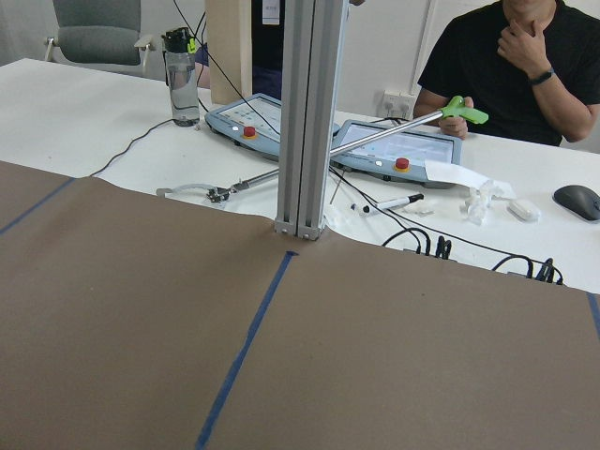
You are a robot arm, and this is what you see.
[request] how far is it the spot at pixel (241, 97) to the spot at pixel (62, 40)
Give it in metres. Round it.
[reply] ~1.56m
[request] In terms of distance to the camera, which is greater: the spot at pixel (62, 40) or the spot at pixel (559, 377)?
[reply] the spot at pixel (62, 40)
[request] What distance is the spot at pixel (391, 97) from the camera at, in metres? Round it.
[reply] ~2.38m
[request] Checking: how far is the spot at pixel (402, 383) from the spot at pixel (141, 241), in metres? Round it.
[reply] ~0.39m
[request] Give an estimate of the distance between the spot at pixel (412, 401) and the spot at pixel (391, 97). Give it in metres. Round it.
[reply] ~2.17m
[request] From where the camera is, is the spot at pixel (402, 383) the more distant one compared to the spot at pixel (241, 97)?
[reply] nope
[request] How much distance separates the camera from the spot at pixel (412, 401), in metres? Round it.
[reply] ~0.44m
